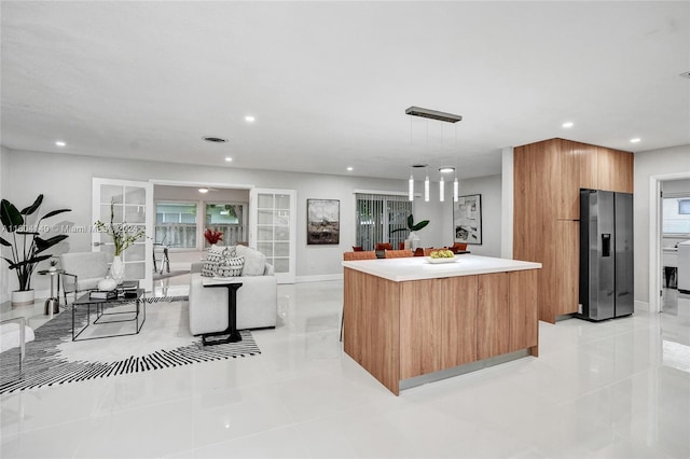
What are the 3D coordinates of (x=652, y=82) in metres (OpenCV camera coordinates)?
(2.57, -1.23, 2.79)

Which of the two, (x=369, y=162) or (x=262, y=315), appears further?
(x=369, y=162)

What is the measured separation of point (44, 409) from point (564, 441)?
341 centimetres

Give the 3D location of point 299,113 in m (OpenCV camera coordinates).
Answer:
(-0.50, -1.27, 3.65)

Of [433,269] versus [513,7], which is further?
[433,269]

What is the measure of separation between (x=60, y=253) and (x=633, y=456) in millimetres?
7603

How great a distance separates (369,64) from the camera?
8.30ft

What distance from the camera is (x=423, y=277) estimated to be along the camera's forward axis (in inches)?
103

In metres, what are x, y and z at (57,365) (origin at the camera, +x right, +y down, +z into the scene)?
(-2.60, 1.23, 3.02)

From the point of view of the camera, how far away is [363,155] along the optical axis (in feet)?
19.1

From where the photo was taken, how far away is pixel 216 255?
15.9 feet

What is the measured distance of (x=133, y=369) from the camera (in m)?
2.98

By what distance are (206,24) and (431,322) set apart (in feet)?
8.63

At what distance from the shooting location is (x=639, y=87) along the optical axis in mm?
2904

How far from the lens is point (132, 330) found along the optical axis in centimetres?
411

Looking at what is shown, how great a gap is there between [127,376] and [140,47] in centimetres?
259

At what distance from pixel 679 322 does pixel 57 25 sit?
732cm

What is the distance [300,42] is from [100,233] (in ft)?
18.2

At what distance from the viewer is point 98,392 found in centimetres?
255

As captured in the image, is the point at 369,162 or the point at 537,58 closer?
the point at 537,58

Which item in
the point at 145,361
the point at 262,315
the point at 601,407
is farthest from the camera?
the point at 262,315

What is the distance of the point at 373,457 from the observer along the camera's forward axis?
6.11 ft

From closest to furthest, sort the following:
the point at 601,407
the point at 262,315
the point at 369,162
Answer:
the point at 601,407, the point at 262,315, the point at 369,162
